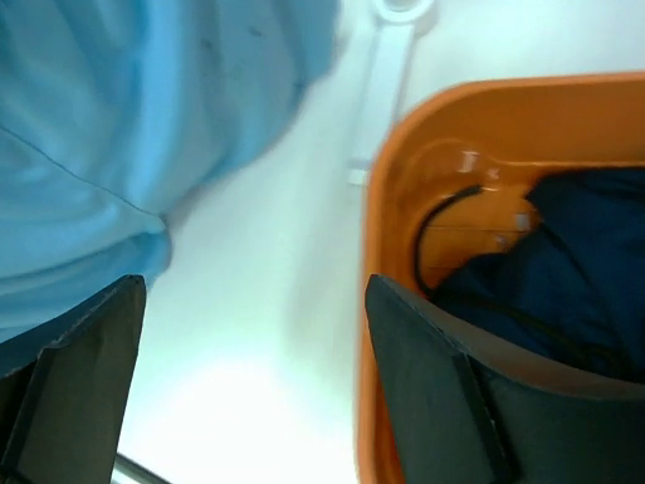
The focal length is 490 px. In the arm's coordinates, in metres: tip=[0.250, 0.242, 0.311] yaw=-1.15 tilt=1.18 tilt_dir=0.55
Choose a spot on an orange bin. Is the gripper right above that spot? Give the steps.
Orange bin: at (496, 135)
Going straight down, the gripper lands at: (362, 339)
Error right in the picture ≈ 0.108 m
Error up in the picture ≈ 0.123 m
Picture right, in the arm's axes = (cos(yaw), sin(yaw)) = (cos(-1.15), sin(-1.15)) = (0.408, -0.913)
Picture up, in the arm's axes = (-sin(yaw), cos(yaw)) = (0.913, 0.408)
Move = error right × picture right + error up × picture up = 0.108 × (0.408, -0.913) + 0.123 × (0.913, 0.408) = (0.156, -0.048) m
Target = tip + move = (0.250, 0.242) + (0.156, -0.048) = (0.406, 0.194) m
Distance to move = √(0.156² + (-0.048)²) = 0.163 m
Lined up (within 0.02 m)? 0.163 ≥ 0.02, so no
